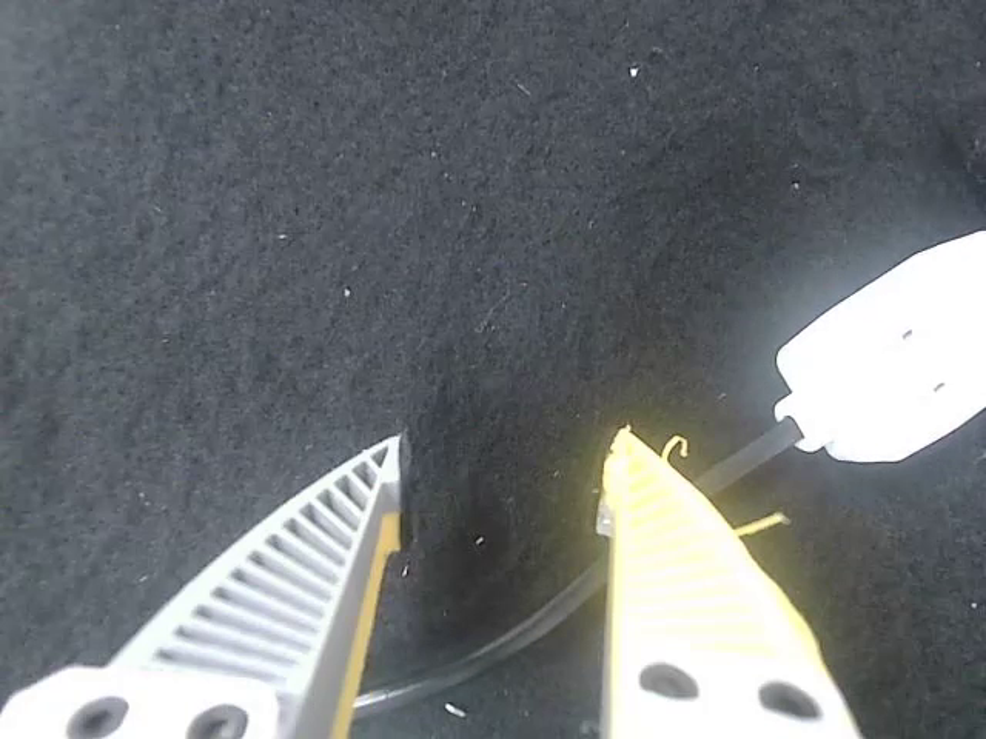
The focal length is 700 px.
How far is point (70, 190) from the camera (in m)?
0.148
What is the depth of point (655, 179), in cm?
16.1
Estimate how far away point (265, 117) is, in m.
0.155
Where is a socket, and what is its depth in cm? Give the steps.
Pixel: (894, 371)
Edges: (859, 291), (952, 431)
Apparent size = √((952 − 859)² + (431 − 291)²) = 168 px
Physical size ≈ 3.4 cm
Depth = focal length × physical size ÷ apparent size = 700 × 3.4 ÷ 168 = 14.2 cm
